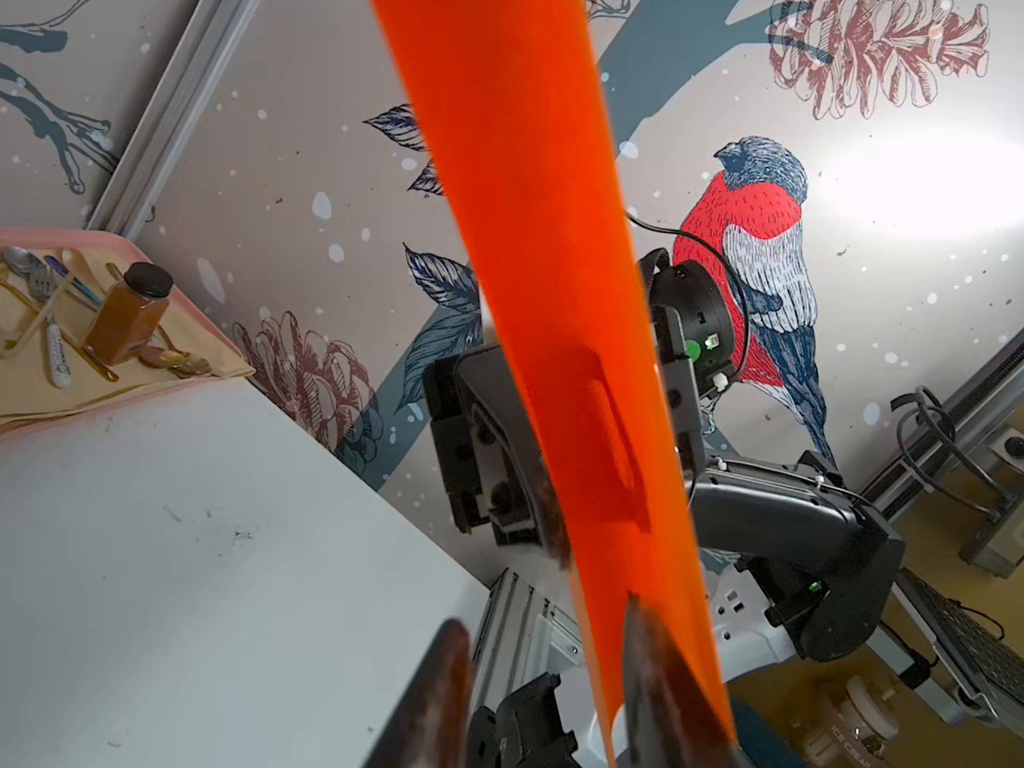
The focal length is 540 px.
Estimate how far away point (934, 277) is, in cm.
66.0
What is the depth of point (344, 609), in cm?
57.9
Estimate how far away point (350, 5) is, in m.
0.69
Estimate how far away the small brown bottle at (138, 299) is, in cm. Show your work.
Real size ≈ 11.6 cm
Opposite edges: (102, 360), (158, 266)
Apparent size = √((158 − 102)² + (360 − 266)²) = 109 px
Distance from the camera = focal length × real size ÷ apparent size = 540 × 11.6 ÷ 109 = 57.5 cm
